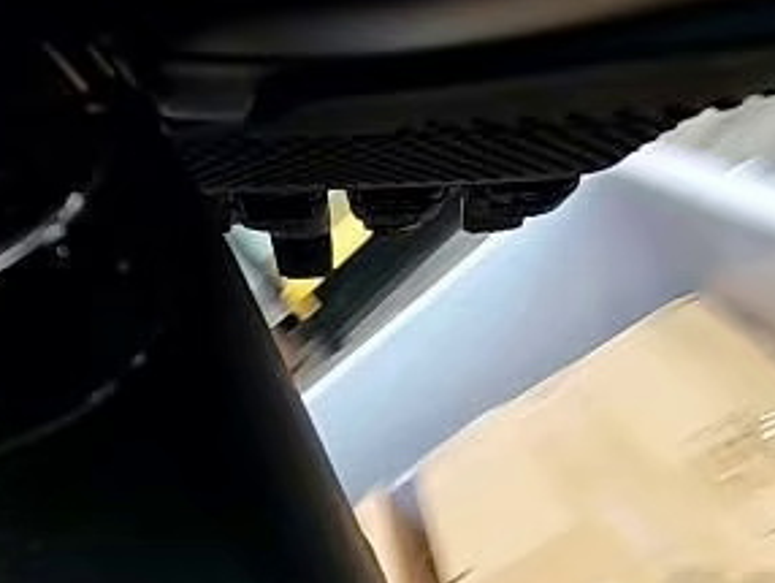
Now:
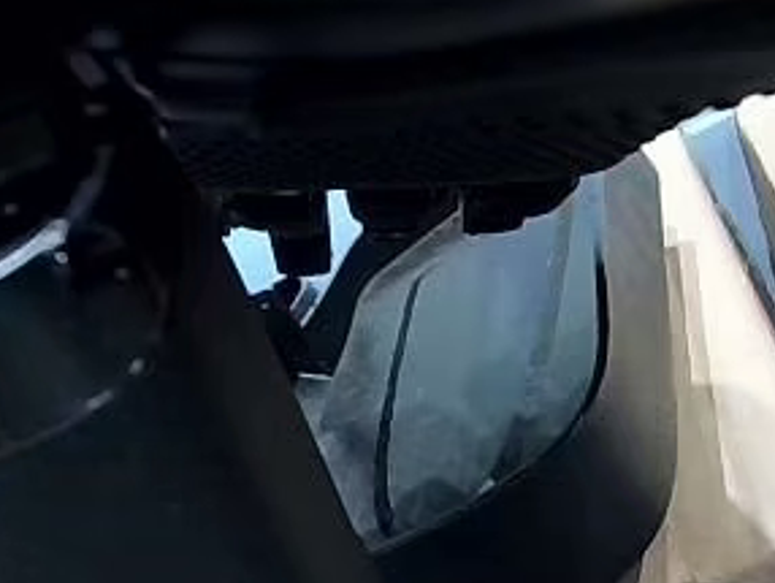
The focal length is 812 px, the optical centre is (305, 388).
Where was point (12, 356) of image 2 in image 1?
on the gripper
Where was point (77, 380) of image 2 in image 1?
on the gripper
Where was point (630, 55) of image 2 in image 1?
on the gripper
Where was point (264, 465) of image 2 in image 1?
on the gripper
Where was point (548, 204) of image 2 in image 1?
on the gripper
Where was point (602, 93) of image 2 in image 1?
on the gripper
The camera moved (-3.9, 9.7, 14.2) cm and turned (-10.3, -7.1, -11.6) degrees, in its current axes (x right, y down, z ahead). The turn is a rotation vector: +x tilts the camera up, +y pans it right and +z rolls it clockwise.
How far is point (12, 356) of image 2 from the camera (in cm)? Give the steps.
Match in image 1: it moves with the camera, so can't triangulate
Depth by eye ~ 6.0 cm
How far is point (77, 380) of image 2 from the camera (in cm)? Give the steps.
Match in image 1: it moves with the camera, so can't triangulate
Depth by eye ~ 6.2 cm
